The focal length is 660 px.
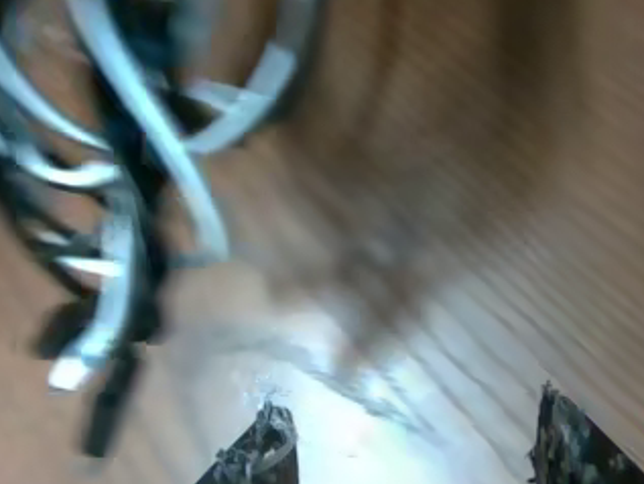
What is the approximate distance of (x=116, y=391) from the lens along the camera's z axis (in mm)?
251

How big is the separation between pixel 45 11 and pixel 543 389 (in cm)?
23.6

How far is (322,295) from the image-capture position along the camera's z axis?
0.701ft

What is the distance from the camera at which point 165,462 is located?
0.785 ft

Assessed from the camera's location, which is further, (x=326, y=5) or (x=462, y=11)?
(x=326, y=5)

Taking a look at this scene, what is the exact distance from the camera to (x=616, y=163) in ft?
0.57

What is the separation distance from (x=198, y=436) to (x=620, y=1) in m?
0.19

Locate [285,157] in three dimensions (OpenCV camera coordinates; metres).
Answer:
(-0.012, -0.028, 0.222)

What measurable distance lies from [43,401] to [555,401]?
0.20 metres

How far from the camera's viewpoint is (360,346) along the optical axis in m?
0.21

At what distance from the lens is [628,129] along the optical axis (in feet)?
0.56

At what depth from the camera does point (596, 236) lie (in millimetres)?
175

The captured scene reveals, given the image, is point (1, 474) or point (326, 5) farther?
point (1, 474)

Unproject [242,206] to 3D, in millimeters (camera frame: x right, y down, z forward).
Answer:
(-26, -12, 229)

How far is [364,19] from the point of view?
0.692ft

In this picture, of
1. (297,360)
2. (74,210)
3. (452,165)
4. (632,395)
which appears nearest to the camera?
(632,395)

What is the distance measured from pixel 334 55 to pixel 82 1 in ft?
0.28

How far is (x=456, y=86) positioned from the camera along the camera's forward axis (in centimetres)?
19.6

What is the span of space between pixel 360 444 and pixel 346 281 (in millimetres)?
51

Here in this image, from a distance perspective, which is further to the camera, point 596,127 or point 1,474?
point 1,474

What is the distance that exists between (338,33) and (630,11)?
0.296ft

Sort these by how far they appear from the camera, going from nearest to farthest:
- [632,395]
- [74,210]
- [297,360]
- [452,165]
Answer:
[632,395] → [452,165] → [297,360] → [74,210]

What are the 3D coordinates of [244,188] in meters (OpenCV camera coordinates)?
(-0.025, -0.018, 0.229)
